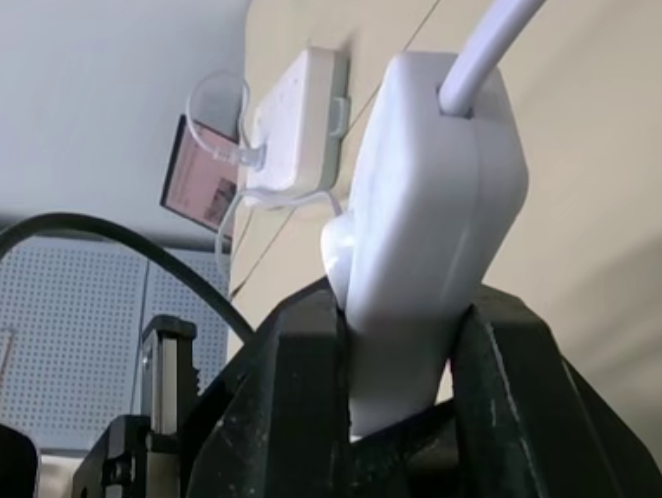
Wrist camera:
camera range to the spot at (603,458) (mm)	64
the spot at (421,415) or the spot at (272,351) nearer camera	spot at (272,351)
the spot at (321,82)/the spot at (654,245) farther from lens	spot at (321,82)
